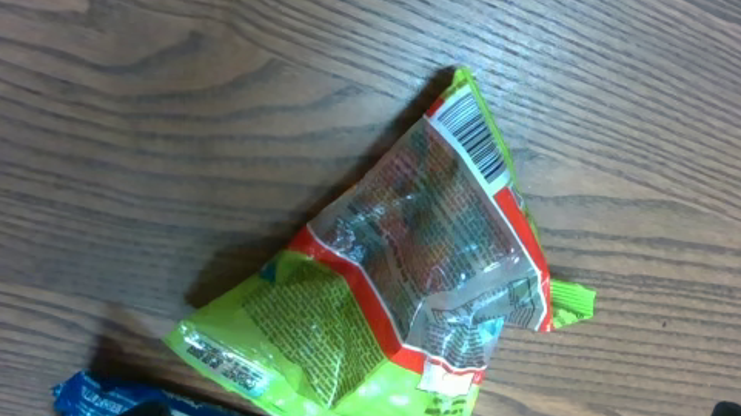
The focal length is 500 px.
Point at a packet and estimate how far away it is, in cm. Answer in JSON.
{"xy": [348, 338], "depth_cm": 20.1}
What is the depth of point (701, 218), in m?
0.253
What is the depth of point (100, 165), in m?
0.198
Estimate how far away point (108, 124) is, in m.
0.194
